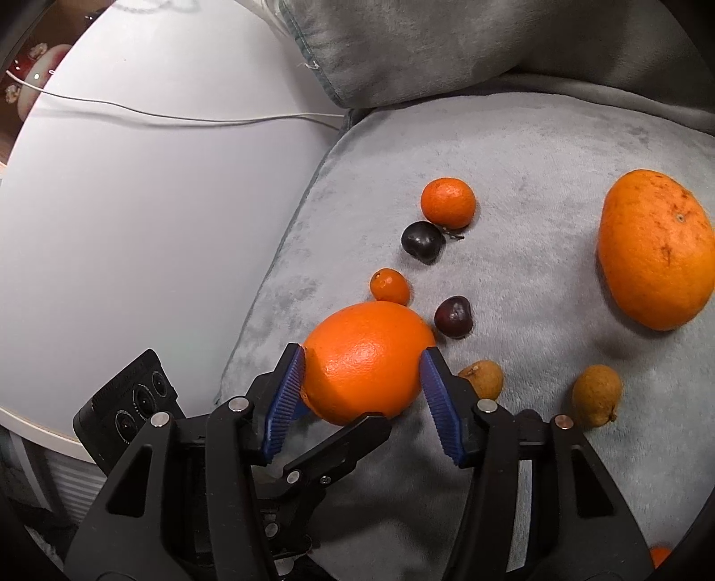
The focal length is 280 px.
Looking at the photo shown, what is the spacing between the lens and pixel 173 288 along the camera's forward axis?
255 mm

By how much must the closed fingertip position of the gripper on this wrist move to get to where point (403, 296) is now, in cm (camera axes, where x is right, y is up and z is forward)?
(2.7, 2.8, 4.7)

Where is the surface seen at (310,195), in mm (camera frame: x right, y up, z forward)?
(-58, 103, 312)

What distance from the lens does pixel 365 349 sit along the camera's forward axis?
0.388ft

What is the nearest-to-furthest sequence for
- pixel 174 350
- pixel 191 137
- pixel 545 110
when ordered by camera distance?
pixel 545 110, pixel 191 137, pixel 174 350

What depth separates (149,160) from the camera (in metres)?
0.198

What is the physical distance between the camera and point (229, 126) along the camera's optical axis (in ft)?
0.801

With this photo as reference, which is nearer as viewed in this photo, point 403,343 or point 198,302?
point 403,343

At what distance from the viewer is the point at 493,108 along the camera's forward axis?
0.603 feet

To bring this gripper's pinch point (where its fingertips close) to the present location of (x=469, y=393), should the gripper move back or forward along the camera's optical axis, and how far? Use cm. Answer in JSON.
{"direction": "back", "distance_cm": 4.8}

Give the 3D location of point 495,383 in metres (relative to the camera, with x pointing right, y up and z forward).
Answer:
(0.066, -0.049, 0.116)

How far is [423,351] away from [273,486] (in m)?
0.091

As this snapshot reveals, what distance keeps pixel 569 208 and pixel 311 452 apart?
0.625 feet

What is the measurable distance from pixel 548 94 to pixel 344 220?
229 millimetres

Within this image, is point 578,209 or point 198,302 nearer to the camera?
point 578,209

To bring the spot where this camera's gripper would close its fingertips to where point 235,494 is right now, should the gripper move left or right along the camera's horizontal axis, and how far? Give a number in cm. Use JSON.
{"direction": "left", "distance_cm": 2.7}

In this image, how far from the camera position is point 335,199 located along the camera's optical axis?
0.277m

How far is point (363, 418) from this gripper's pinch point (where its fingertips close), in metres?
0.030

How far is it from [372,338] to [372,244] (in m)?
0.115

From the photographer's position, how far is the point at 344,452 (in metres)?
0.102

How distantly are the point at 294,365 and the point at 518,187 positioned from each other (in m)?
0.170

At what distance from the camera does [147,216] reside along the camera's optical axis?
0.708 ft

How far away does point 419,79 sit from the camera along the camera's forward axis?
213 mm

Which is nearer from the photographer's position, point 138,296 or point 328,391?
point 328,391

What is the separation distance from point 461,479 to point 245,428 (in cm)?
12.0

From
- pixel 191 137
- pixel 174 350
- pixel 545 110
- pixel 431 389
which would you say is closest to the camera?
pixel 431 389

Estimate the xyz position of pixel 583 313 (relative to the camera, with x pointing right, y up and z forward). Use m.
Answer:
(0.116, -0.016, 0.108)
